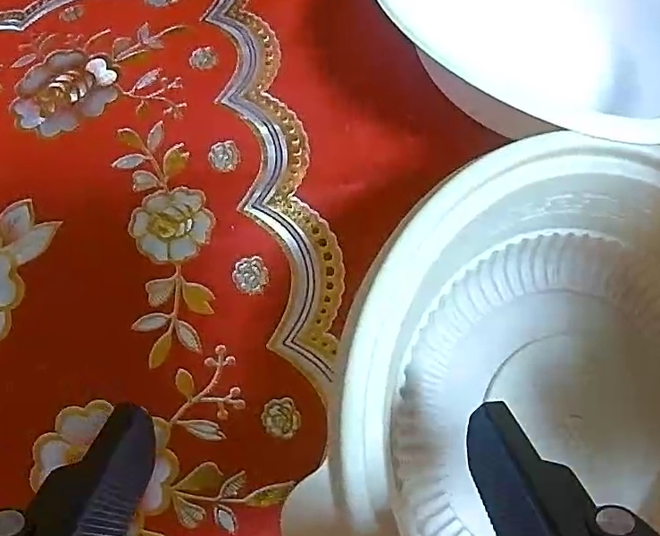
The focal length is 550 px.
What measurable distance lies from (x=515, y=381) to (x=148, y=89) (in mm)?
162

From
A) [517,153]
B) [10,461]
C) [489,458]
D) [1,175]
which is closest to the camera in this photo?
[489,458]

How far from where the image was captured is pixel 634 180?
0.435ft

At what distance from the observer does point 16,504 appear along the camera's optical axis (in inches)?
5.59

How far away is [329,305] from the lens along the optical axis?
0.17 metres

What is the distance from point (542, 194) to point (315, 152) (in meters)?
0.08

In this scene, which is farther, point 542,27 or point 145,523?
point 542,27

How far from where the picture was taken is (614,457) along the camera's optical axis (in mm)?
148

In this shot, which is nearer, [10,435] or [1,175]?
[10,435]

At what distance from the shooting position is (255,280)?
167mm

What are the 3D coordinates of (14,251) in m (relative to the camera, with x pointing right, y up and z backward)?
(-0.109, 0.006, -0.169)

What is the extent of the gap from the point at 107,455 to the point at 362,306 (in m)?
0.06

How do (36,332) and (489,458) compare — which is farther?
(36,332)

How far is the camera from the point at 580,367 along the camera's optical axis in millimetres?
156

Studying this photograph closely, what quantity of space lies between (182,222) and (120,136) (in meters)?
0.04

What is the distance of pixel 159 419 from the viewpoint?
153 millimetres

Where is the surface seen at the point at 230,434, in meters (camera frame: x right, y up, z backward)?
(-0.028, -0.048, -0.152)

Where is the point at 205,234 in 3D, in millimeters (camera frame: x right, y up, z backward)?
(-39, 11, -172)

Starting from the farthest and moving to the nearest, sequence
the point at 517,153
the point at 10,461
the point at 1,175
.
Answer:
the point at 1,175 > the point at 10,461 > the point at 517,153

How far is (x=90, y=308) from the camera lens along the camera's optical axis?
6.44 inches

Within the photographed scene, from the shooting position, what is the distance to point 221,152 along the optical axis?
182mm

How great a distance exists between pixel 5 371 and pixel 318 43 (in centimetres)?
16.2

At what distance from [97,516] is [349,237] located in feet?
0.38
